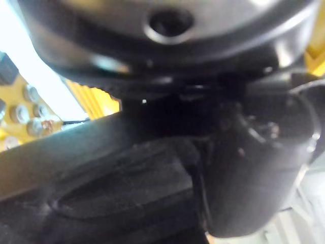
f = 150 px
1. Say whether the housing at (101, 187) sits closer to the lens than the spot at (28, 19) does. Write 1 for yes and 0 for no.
0
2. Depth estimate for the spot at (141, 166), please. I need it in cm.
6.3 centimeters
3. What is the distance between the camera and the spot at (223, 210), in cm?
6.1 centimeters
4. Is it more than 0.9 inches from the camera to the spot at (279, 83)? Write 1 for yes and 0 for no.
1
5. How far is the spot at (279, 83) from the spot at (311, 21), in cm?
1.9 centimeters
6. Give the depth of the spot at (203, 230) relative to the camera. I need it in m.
0.070 meters
